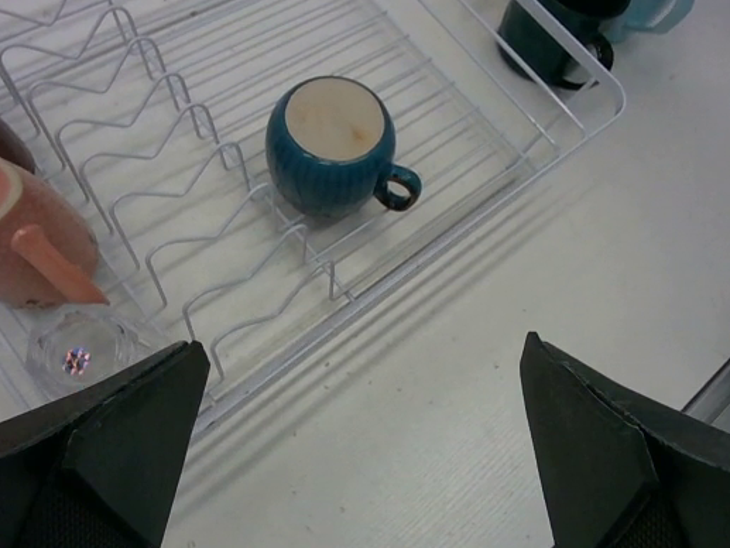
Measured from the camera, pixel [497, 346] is 40 centimetres away.
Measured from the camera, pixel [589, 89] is 51 centimetres away.
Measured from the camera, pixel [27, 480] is 8 centimetres away.
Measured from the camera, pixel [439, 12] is 51 centimetres away.
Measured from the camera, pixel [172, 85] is 44 centimetres away.
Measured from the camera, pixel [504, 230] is 44 centimetres away.
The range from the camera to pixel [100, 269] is 38 centimetres.
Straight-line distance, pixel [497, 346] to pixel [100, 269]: 28 centimetres.
